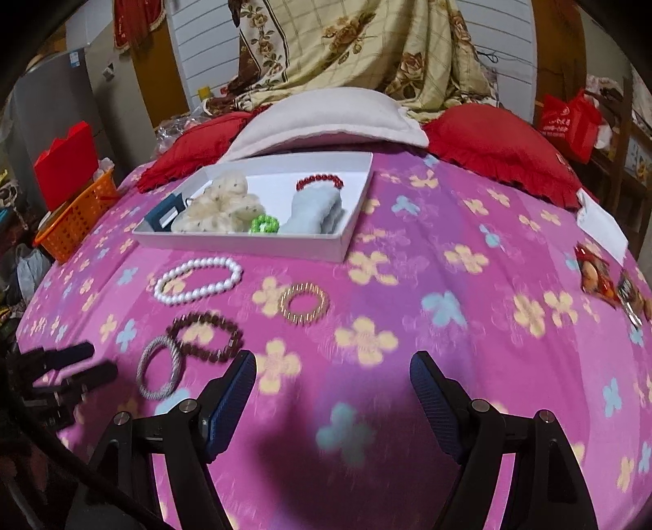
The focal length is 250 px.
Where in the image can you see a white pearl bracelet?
(199, 281)

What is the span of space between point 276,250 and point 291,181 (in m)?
0.183

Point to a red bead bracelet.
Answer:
[320, 181]

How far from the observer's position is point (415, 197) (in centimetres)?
29.8

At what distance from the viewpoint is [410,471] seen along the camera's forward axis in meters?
0.117

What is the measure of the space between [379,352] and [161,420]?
14.5 cm

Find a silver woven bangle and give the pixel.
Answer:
[159,373]

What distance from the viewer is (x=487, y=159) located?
32.8cm

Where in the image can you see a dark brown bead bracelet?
(208, 336)

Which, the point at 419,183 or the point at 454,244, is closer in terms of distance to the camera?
the point at 454,244

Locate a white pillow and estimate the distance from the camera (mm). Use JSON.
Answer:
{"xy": [326, 118], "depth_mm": 389}

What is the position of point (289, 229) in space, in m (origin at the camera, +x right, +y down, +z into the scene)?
(-0.037, -0.057, 0.232)

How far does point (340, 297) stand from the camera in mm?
211

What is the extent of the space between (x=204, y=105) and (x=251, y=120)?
58.1 centimetres

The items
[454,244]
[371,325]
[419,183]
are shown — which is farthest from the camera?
[419,183]

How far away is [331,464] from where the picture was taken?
128 millimetres

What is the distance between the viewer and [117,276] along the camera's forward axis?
11.26 inches

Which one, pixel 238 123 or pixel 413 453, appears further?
pixel 238 123

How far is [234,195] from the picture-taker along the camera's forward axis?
0.294m

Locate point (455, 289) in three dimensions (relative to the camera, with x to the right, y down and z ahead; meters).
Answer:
(0.110, 0.000, 0.198)

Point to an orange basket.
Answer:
(77, 220)

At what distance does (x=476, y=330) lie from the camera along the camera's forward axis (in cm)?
17.1

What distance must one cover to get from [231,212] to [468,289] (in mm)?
260
